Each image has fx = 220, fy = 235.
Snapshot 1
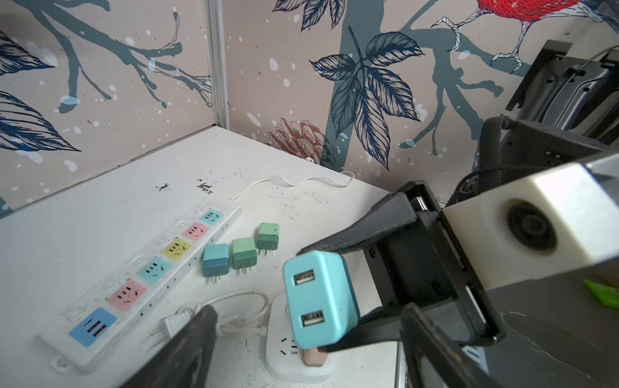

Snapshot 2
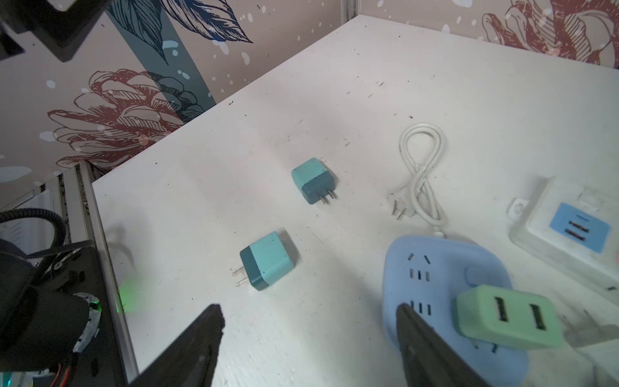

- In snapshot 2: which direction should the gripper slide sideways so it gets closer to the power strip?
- Right
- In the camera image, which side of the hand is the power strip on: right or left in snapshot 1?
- Left
